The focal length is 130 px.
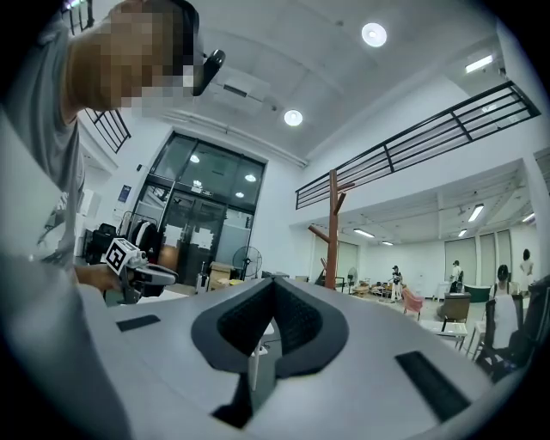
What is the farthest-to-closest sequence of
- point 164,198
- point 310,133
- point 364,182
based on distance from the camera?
point 310,133 > point 164,198 > point 364,182

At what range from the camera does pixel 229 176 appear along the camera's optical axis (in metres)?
4.167

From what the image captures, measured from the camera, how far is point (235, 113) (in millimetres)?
3829

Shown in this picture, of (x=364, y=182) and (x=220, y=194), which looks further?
(x=220, y=194)

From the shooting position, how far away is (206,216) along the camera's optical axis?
3552 mm

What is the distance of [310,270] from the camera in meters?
4.251

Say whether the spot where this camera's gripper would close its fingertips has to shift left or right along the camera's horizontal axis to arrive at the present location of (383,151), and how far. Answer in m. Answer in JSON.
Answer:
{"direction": "right", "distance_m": 2.167}

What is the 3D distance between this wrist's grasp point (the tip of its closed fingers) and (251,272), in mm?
3775

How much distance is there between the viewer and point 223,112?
3.713 metres

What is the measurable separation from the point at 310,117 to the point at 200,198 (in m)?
4.380

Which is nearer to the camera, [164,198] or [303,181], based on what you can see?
[164,198]

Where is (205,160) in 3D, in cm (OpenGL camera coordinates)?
(-235.1, 188.9, -389.6)

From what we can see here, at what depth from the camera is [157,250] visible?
8.984 feet

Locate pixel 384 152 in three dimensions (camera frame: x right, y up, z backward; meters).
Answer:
(2.171, 1.265, -1.980)

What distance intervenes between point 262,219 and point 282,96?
3903mm

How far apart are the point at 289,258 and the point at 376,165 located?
345.1cm

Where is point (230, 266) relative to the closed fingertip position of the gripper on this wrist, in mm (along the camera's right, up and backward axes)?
(-1226, -1351, -3247)

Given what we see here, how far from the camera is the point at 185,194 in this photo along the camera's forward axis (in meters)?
3.360

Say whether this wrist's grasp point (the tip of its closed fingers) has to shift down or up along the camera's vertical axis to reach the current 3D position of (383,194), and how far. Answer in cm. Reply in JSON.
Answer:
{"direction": "up", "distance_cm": 41.5}

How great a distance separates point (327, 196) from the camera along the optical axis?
322.6 centimetres

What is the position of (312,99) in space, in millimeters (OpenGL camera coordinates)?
(1106, 3498, -3032)

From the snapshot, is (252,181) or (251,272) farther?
(252,181)

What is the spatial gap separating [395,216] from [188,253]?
5497 mm

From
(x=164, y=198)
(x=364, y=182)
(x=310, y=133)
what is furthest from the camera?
(x=310, y=133)

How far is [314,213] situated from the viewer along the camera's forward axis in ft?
11.036

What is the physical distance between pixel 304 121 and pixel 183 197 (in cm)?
462.4

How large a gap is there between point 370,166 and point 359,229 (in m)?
1.917
